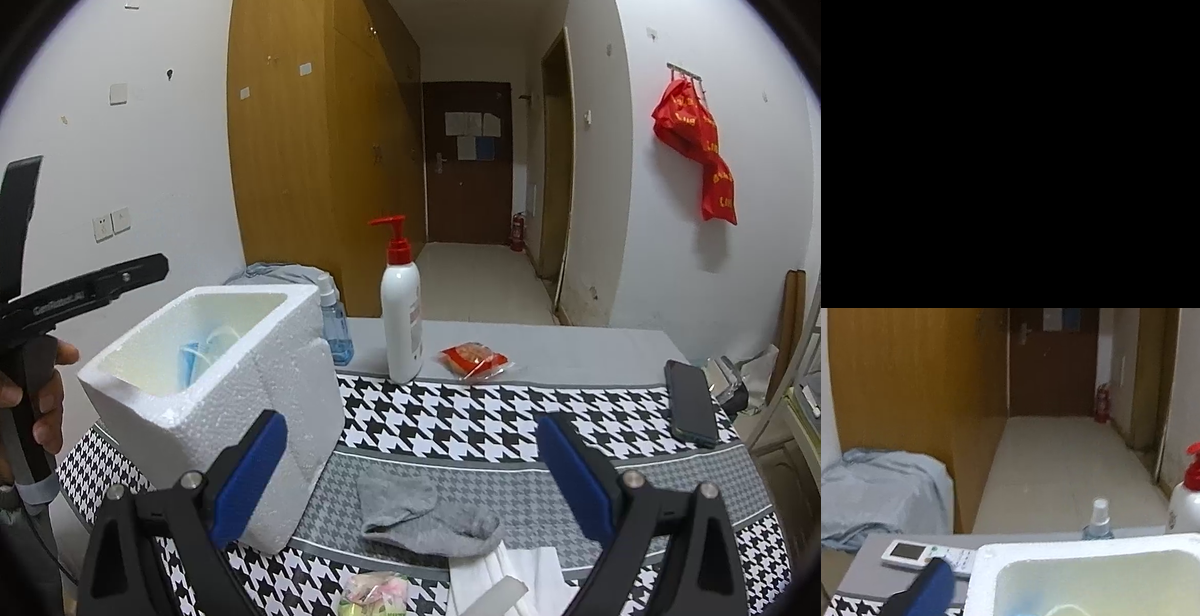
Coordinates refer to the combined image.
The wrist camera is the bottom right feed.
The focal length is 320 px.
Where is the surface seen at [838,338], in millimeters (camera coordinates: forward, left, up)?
(1232, 804, 540)

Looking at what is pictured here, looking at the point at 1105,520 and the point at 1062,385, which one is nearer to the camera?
the point at 1105,520

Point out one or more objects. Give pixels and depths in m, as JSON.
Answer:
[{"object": "remote", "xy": [920, 553], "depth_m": 0.443}]

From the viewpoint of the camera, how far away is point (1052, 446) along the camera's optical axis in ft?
9.842

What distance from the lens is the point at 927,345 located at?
48.39 inches

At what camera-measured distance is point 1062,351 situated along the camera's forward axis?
357.8 centimetres

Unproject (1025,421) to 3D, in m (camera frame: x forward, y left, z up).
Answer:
(3.740, -0.171, 0.467)

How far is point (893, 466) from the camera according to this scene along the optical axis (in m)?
1.303

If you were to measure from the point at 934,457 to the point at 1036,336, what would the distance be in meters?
2.622

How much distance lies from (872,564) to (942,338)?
100.4 centimetres

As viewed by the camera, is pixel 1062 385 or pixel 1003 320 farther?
pixel 1062 385

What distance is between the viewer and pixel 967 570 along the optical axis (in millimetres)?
411

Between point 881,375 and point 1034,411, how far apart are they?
274.4 centimetres

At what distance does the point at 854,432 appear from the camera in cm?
140.7

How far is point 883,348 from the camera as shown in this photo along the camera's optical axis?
124.5 cm

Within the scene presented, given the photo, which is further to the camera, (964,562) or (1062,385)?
(1062,385)

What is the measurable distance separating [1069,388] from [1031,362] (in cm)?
54.7

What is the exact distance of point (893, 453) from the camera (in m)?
1.381
